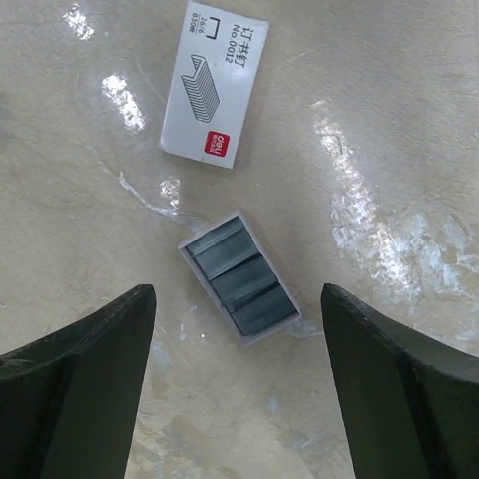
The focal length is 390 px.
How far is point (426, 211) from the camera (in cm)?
16.7
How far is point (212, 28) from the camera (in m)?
0.14
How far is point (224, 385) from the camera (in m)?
0.19
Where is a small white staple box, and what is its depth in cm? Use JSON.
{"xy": [221, 44], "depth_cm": 14.0}
